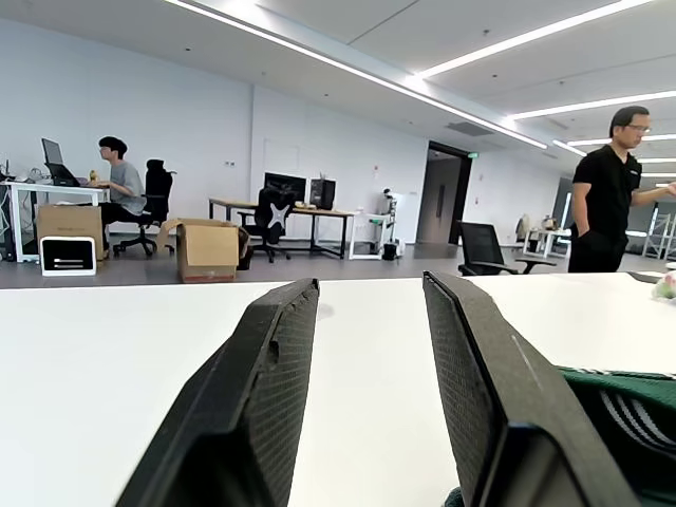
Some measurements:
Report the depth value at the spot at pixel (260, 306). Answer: About 7.3 cm
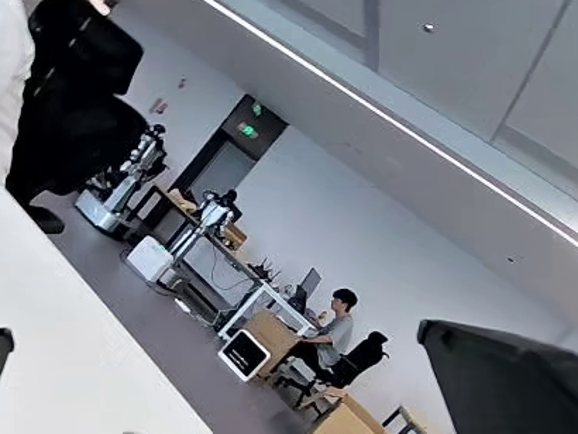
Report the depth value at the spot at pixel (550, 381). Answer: About 6.4 cm
